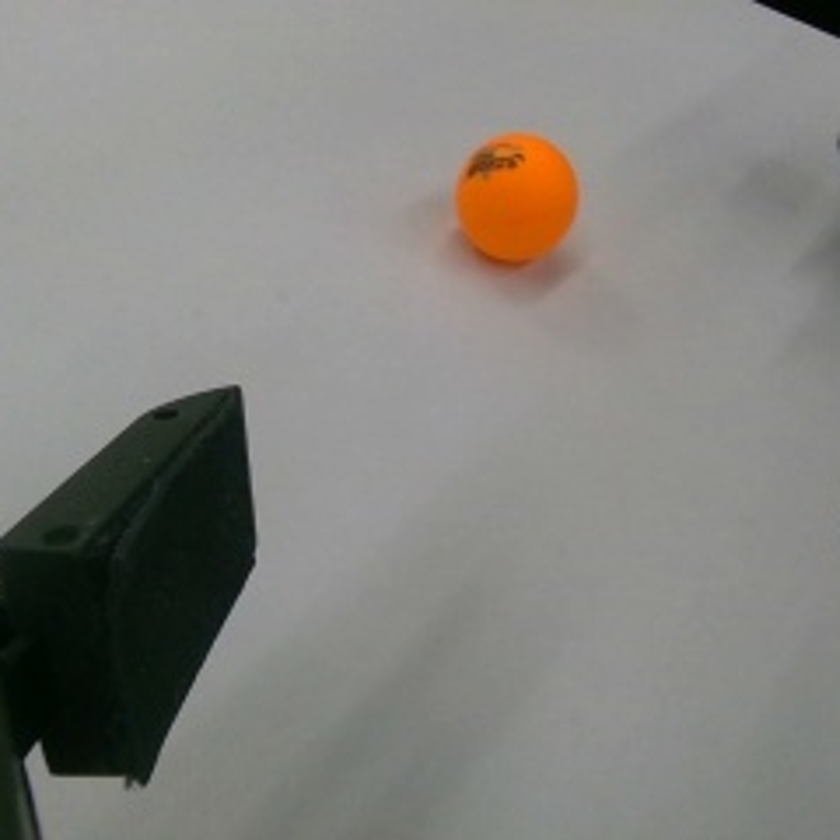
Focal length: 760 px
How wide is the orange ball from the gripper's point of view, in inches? 1.5 inches.
